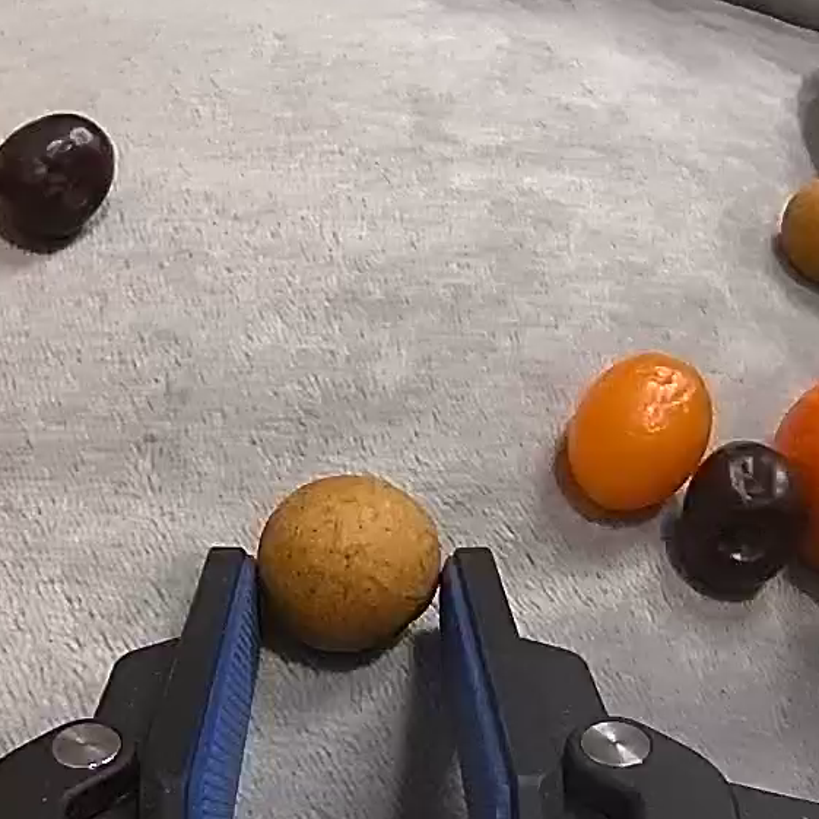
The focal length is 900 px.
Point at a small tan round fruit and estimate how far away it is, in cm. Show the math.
Location: (348, 549)
Opposite edges: (262, 578), (438, 547)
Apparent span = sqrt((438 - 262)^2 + (578 - 547)^2) = 179 px
Actual span ≈ 2.4 cm
Distance from the camera = focal length * actual span / apparent span = 900 * 2.4 / 179 = 12.1 cm
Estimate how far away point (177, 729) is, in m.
0.08
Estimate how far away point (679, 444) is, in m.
0.14
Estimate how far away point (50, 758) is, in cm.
7.6
